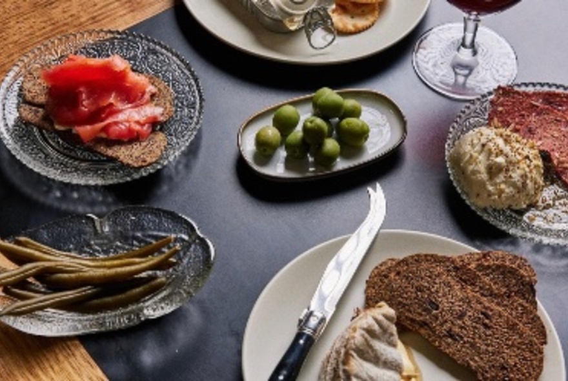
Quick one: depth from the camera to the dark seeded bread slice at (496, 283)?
92.9 cm
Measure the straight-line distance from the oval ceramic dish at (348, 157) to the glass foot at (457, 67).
13.3 cm
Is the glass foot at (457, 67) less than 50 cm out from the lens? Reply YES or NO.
NO
